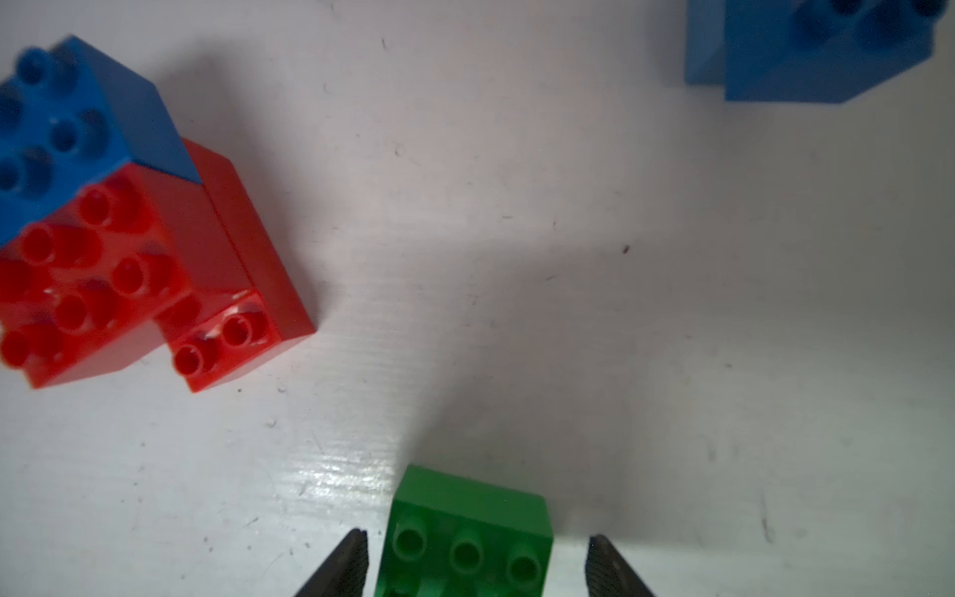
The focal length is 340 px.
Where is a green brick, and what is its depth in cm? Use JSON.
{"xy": [469, 540], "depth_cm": 8.6}
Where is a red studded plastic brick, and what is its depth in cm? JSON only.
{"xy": [131, 253], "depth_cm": 7.2}
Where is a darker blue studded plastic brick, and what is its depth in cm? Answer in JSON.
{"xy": [84, 117], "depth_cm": 7.1}
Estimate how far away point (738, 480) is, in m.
0.11
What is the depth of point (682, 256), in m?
0.10
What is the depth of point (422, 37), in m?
0.10
